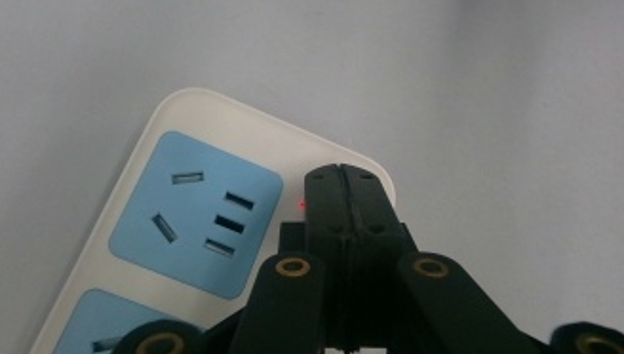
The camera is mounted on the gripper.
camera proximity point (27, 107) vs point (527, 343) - point (527, 343)
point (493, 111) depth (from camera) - 6.4 inches
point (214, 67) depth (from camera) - 5.6 inches
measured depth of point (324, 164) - 4.4 inches
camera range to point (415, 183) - 5.9 inches
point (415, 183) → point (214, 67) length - 3.2 inches
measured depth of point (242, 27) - 5.8 inches
